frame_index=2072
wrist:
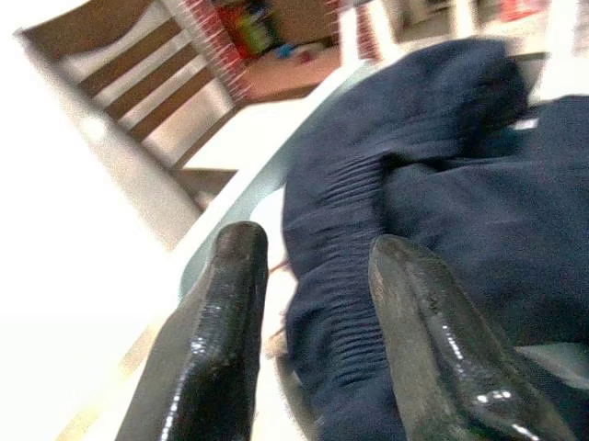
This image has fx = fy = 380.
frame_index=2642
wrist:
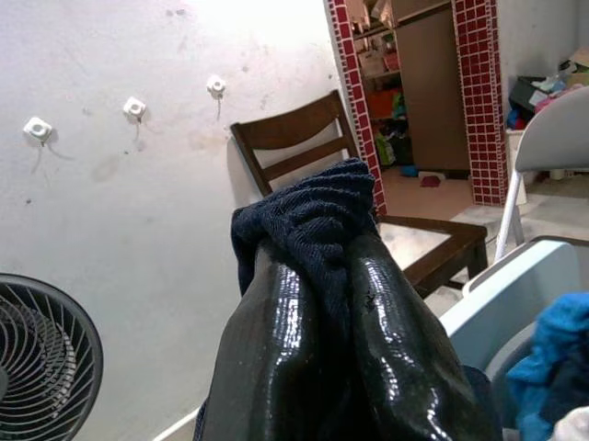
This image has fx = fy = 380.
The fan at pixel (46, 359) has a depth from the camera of 19.2 inches.
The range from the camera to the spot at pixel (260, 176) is 43.9 inches.
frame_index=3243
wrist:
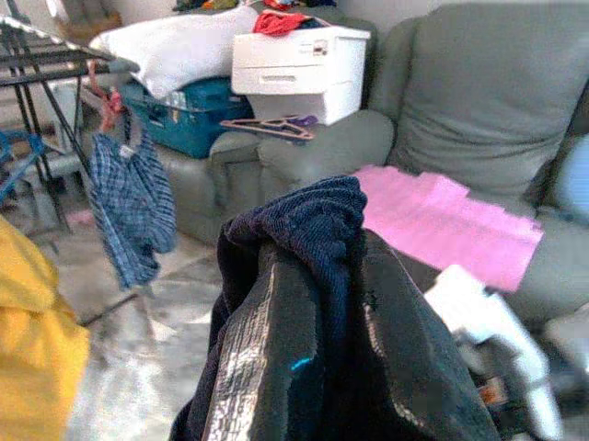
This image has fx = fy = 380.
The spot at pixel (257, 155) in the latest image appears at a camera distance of 48.1 inches.
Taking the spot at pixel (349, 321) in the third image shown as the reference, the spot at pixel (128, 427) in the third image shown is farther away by 33.8 inches.
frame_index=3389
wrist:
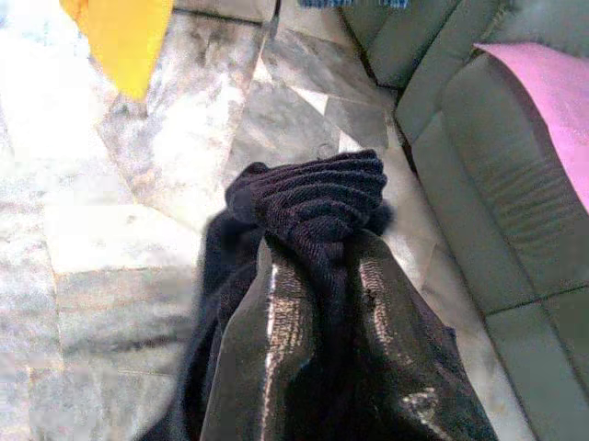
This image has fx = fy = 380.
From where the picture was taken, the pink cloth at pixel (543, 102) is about 29.5 inches away.
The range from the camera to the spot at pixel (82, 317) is 26.2 inches.
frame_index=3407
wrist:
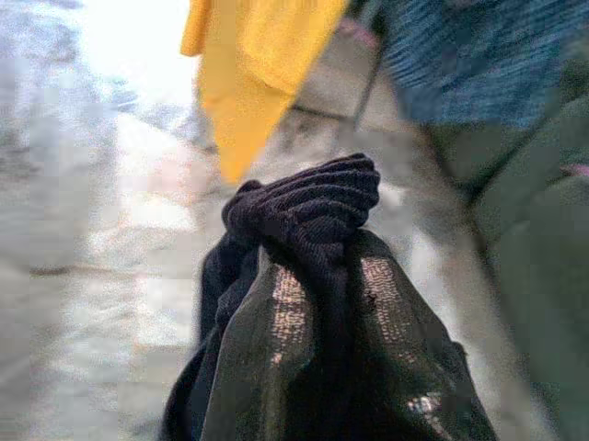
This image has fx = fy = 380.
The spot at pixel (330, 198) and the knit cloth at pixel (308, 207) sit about 0.3 inches from each other.
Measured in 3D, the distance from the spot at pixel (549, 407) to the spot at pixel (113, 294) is 39.4 inches.
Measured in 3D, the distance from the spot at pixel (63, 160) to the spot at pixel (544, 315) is 46.9 inches.
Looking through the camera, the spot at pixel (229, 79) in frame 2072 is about 45.8 inches away.
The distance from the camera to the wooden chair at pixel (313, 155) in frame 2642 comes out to 48.9 inches.
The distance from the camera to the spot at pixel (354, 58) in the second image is 51.3 inches.
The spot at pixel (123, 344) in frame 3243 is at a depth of 44.7 inches.
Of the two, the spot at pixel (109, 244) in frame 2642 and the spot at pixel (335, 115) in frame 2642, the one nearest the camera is the spot at pixel (109, 244) in frame 2642.
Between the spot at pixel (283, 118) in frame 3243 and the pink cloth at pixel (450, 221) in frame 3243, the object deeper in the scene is the spot at pixel (283, 118) in frame 3243.
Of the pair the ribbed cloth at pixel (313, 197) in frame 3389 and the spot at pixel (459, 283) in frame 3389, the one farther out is the spot at pixel (459, 283) in frame 3389.
